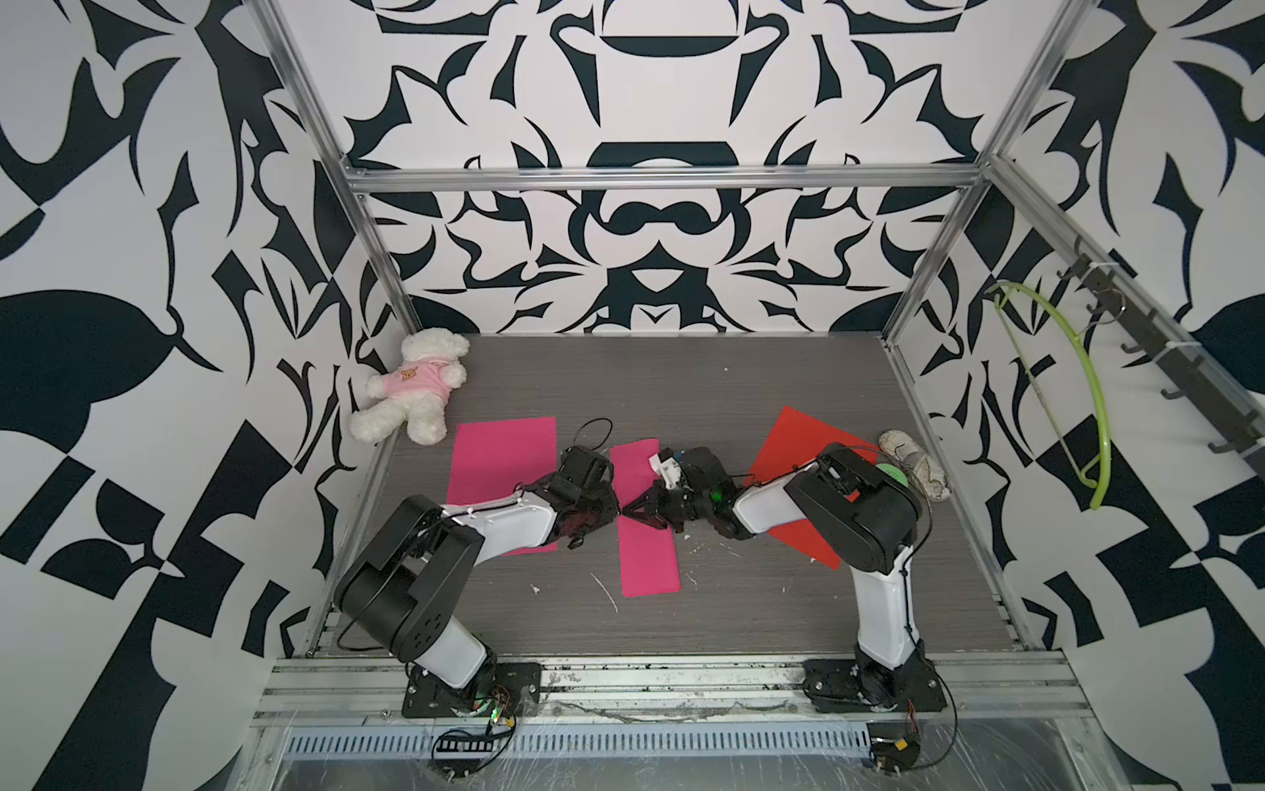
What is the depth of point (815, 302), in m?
1.21
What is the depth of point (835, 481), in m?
0.61
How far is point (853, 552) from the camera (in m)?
0.54
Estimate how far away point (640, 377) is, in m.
1.15
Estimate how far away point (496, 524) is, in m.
0.55
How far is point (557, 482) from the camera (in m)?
0.74
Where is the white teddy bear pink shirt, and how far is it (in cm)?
(416, 395), 101.5 cm
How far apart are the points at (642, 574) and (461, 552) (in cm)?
46.9
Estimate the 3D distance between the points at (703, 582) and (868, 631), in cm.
28.8
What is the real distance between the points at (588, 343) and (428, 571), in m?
0.85
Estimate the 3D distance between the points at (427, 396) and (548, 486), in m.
0.42
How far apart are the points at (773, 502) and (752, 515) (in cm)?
6.5
